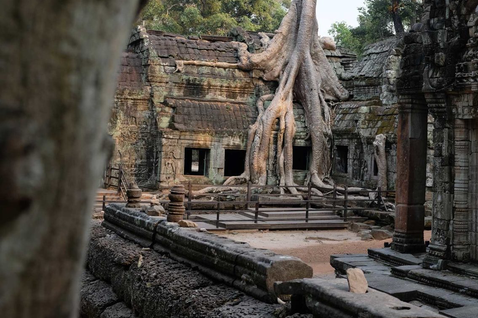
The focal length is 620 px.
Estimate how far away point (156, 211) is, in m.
11.445
